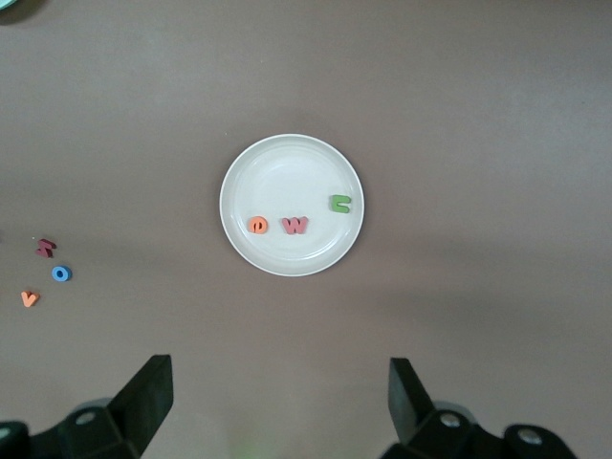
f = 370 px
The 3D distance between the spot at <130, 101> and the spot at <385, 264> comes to 42.8 centimetres.
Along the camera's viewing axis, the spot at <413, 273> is 54.7 centimetres out.
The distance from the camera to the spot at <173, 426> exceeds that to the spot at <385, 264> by 8.6 centimetres.
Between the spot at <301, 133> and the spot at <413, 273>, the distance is 26.0 centimetres.
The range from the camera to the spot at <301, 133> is 50.9 centimetres.
